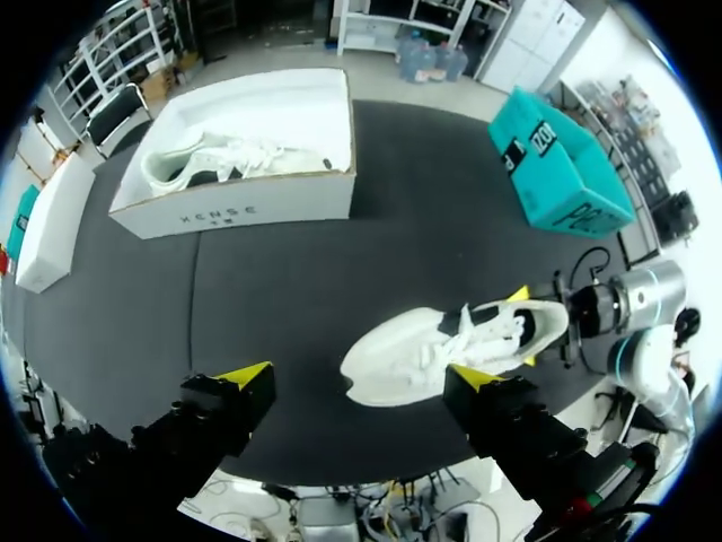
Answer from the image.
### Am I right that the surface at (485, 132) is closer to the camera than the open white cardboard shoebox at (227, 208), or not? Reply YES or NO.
NO

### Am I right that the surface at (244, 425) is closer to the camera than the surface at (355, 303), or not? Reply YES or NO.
YES

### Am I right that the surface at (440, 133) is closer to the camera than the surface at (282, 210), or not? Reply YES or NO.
NO

